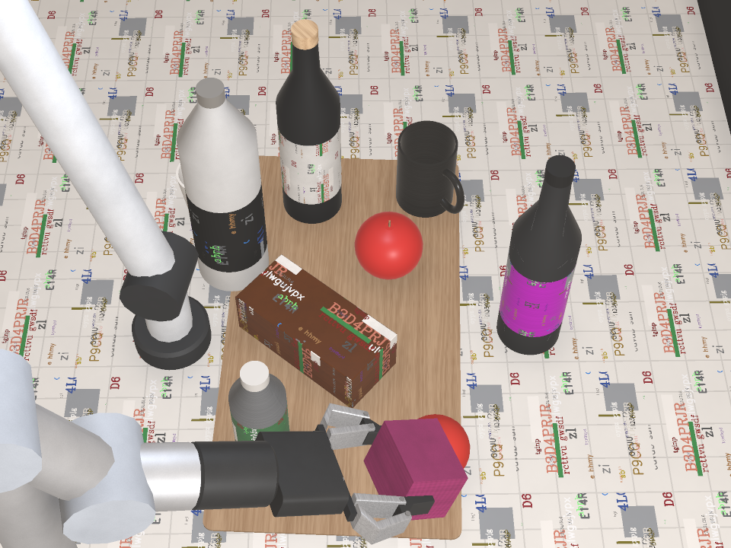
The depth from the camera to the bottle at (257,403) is 129cm.
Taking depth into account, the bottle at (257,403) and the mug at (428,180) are 40cm apart.
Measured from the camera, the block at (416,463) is 105cm away.
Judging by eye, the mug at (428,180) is 154cm from the camera.
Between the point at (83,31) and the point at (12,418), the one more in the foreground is the point at (12,418).
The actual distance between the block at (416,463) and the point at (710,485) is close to 48cm.
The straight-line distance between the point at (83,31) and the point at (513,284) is 79cm.
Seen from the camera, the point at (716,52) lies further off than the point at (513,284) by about 36cm.
